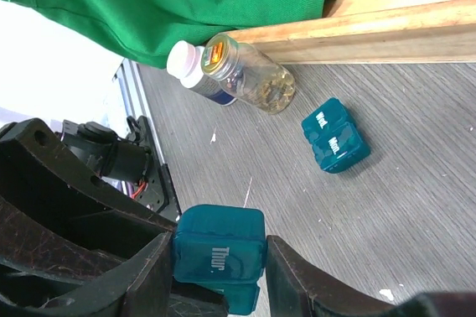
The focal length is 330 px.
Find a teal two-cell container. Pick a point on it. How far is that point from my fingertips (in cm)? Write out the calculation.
Where the fingertips would meet: pixel (219, 241), depth ≈ 14.9 cm
Teal two-cell container: pixel (212, 240), depth ≈ 13.5 cm
Forward = object depth - fingertip depth = 13.5 - 14.9 = -1.4 cm
Right of the fingertips ≈ -0.3 cm
Down from the fingertips ≈ -0.2 cm
Distance = √(forward² + right² + down²) = √((-1.4)² + (-0.3)² + (-0.2)²) = 1.4 cm
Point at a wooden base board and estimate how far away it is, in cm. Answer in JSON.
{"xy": [363, 34], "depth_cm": 24.5}
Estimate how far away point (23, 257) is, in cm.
11.9
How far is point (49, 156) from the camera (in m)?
0.150
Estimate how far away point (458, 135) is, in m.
0.230
